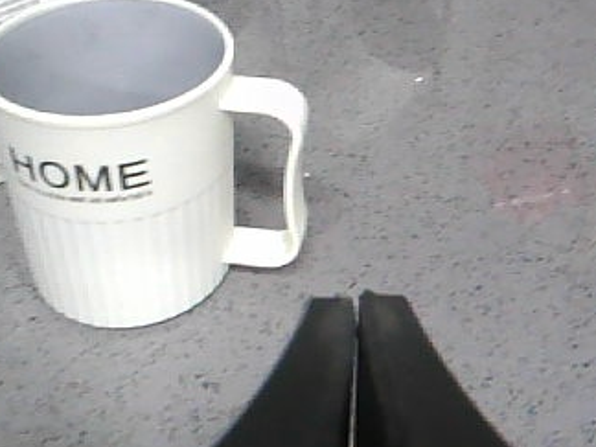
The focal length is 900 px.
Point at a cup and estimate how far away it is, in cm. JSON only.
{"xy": [111, 91], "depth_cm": 35.5}
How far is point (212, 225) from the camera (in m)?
0.329
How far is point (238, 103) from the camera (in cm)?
30.5
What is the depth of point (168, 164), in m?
0.294
